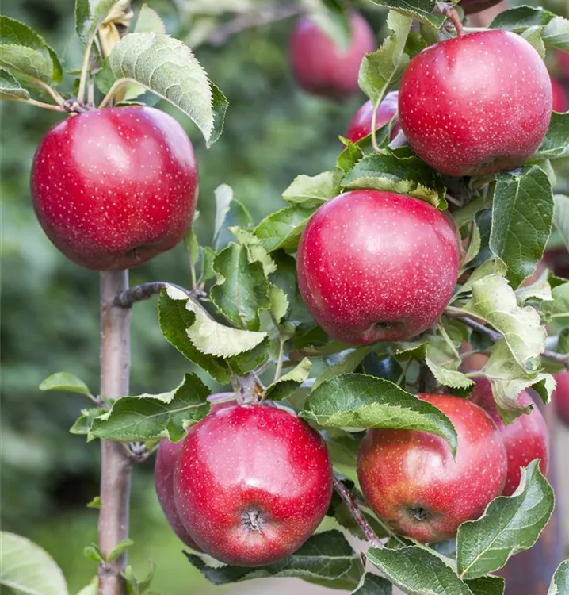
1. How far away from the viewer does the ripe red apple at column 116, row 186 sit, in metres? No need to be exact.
0.65 m, roughly.
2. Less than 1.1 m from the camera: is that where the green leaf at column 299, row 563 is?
yes
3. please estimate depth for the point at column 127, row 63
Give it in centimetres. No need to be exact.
It's about 63 cm away.
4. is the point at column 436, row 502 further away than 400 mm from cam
yes
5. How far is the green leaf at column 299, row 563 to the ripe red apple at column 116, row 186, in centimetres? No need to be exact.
20 cm
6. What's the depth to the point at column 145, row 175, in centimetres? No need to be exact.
It's about 66 cm away.
